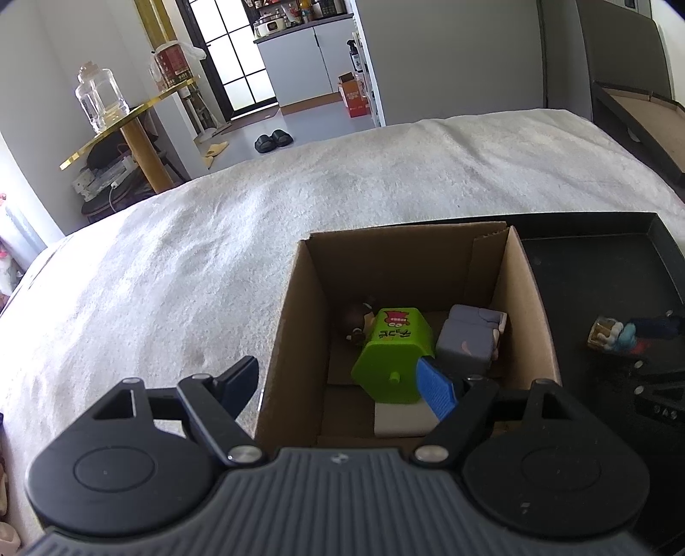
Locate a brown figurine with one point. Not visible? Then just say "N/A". 358,321
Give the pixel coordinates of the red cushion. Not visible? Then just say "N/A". N/A
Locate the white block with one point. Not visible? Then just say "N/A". 402,419
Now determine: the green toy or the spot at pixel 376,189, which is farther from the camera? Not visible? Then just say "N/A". the spot at pixel 376,189
